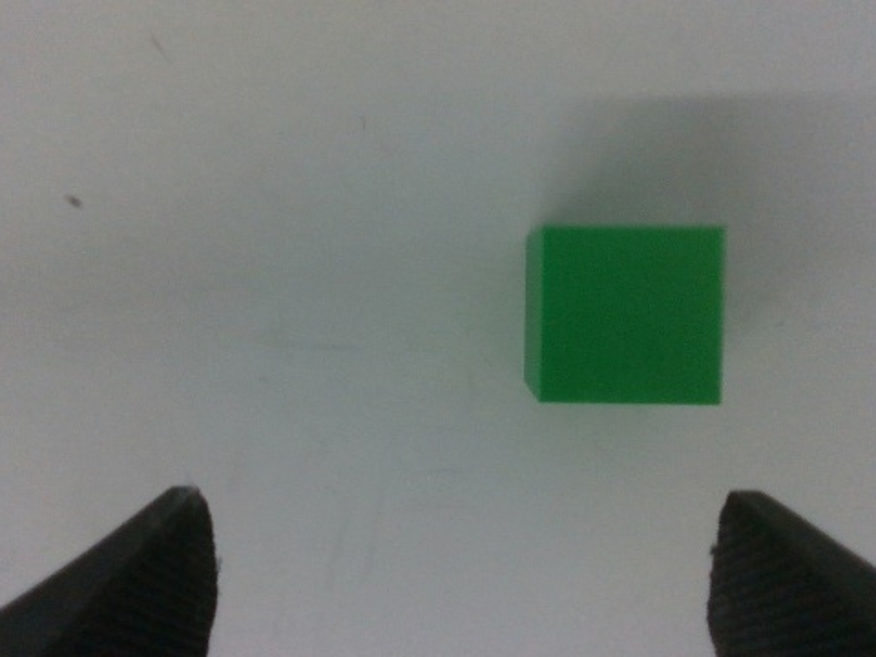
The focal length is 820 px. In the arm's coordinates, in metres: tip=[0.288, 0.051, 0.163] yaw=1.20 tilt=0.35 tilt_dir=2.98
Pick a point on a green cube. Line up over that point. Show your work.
Green cube: at (625, 312)
Going straight down, the gripper lands at: (477, 413)
Offset right in the image ≈ 0.040 m
Offset up in the image ≈ 0.034 m
Image right, in the arm's axes = (cos(yaw), sin(yaw)) = (cos(1.20), sin(1.20)) = (0.362, 0.932)
Image up, in the arm's axes = (-sin(yaw), cos(yaw)) = (-0.932, 0.362)
Move = offset right × image right + offset up × image up = 0.040 × (0.362, 0.932) + 0.034 × (-0.932, 0.362) = (-0.017, 0.050) m
Goal = tip + move = (0.288, 0.051) + (-0.017, 0.050) = (0.271, 0.101) m
Distance to move = √((-0.017)² + 0.050²) = 0.053 m
Lined up to begin with (within 0.02 m)? 0.053 ≥ 0.02, so no
